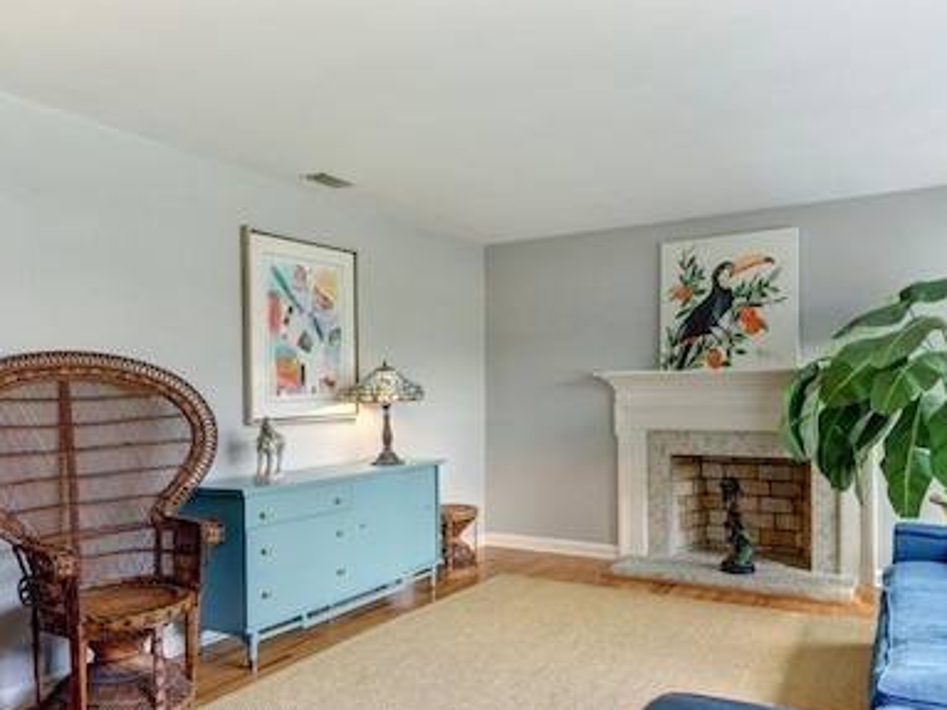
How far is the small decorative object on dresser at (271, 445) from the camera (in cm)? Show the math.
Opposite edges: (268, 417), (267, 482)
True size ≈ 33.0 cm
Size in pixels = √((268 - 267)² + (482 - 417)²) = 65 px
Focal length ≈ 740 px
Depth = focal length · true size / size in pixels = 740 · 33.0 / 65 = 375.7 cm
